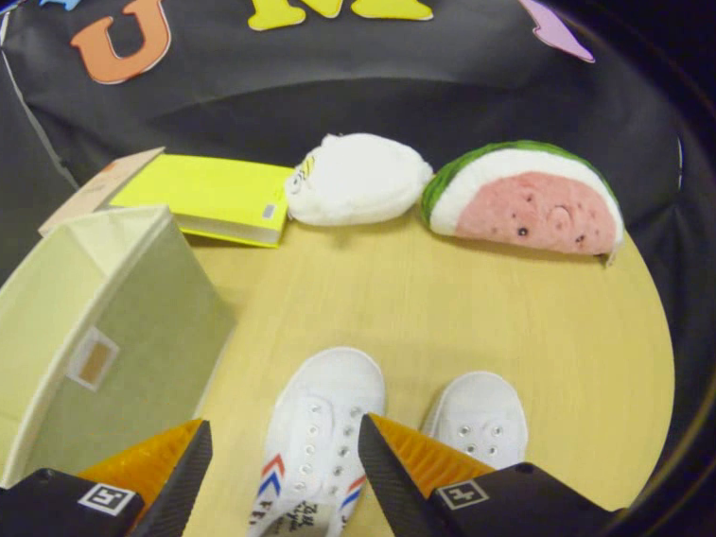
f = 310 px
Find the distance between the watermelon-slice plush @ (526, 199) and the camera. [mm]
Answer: 317 mm
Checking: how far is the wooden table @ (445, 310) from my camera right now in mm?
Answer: 323 mm
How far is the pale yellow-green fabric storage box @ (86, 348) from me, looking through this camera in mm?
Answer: 120 mm
